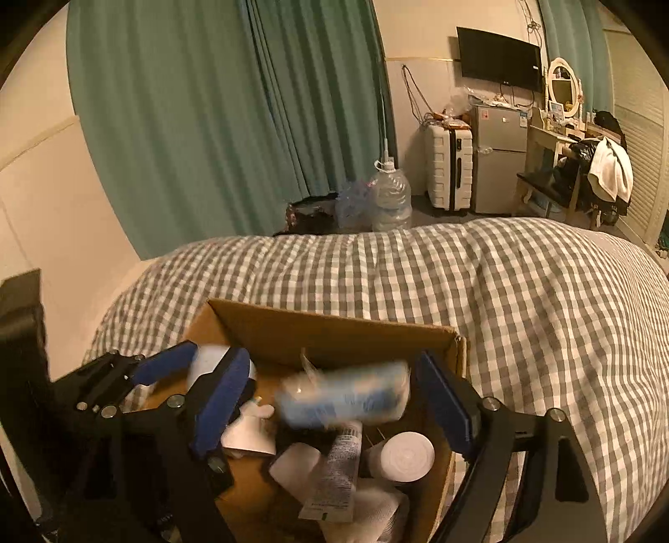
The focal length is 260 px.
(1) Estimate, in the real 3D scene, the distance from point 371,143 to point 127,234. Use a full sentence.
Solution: Point 127,234 lies at a distance from point 371,143 of about 1.773 m.
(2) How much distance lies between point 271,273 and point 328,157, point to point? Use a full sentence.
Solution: The distance separating point 271,273 and point 328,157 is roughly 1.855 m.
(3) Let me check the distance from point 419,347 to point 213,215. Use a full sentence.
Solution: The real-world distance between point 419,347 and point 213,215 is approximately 1.176 m.
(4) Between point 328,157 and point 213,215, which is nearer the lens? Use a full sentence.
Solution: Between point 213,215 and point 328,157, the one closer to the camera is point 213,215.
